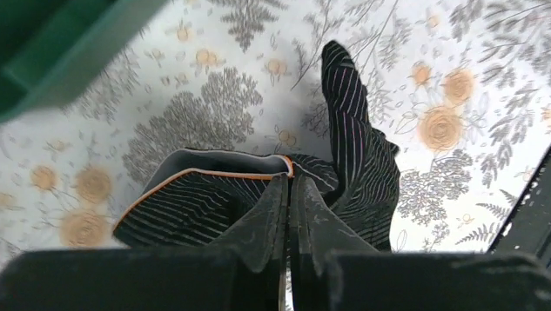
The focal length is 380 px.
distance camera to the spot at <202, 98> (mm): 321
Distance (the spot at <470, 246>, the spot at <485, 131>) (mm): 113
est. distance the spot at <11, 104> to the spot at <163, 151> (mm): 109
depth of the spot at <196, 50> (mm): 315
